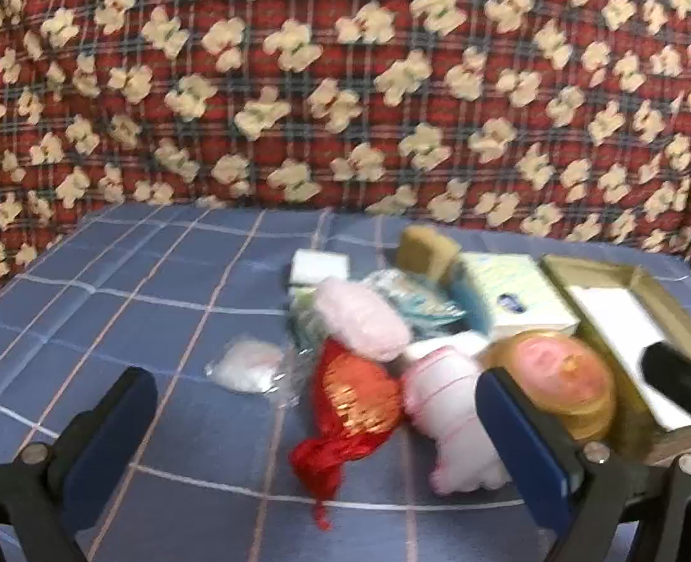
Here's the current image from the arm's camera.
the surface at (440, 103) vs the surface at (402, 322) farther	surface at (440, 103)
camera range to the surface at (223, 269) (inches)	17
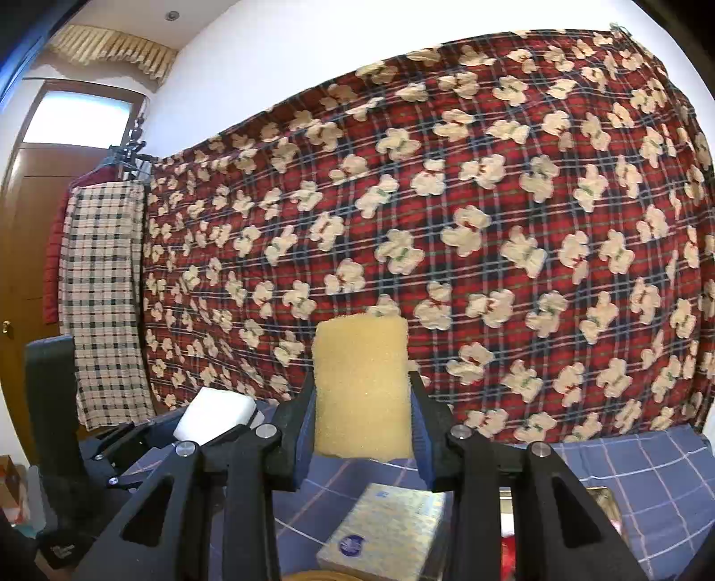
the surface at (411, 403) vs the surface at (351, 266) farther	surface at (351, 266)
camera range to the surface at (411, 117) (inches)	16
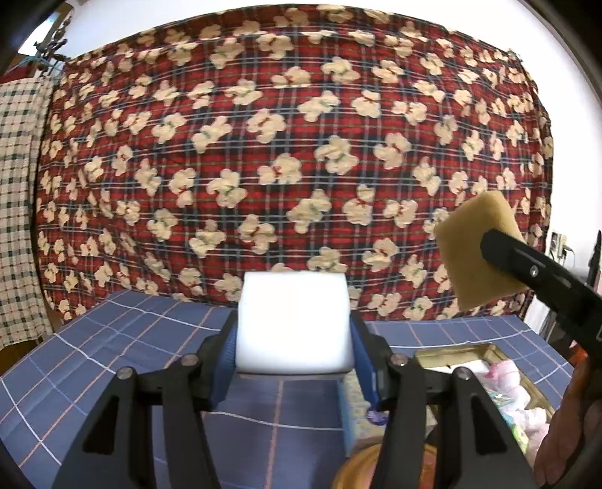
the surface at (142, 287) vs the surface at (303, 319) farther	surface at (142, 287)
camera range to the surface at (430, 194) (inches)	16
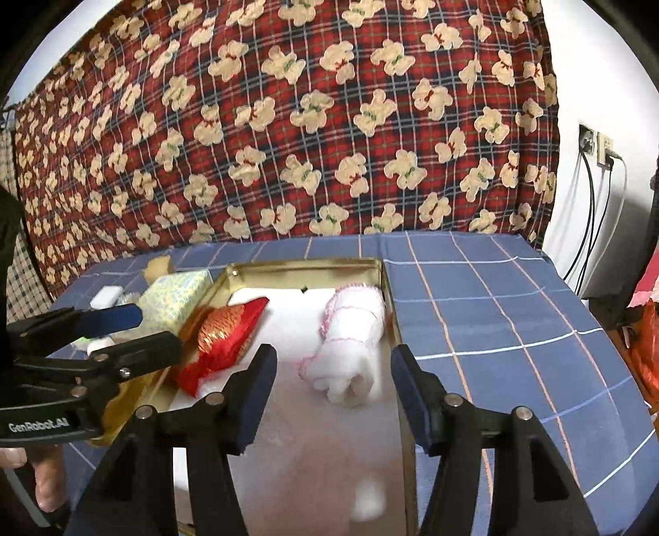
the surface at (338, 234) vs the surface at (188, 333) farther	surface at (338, 234)
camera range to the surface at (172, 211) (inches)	17
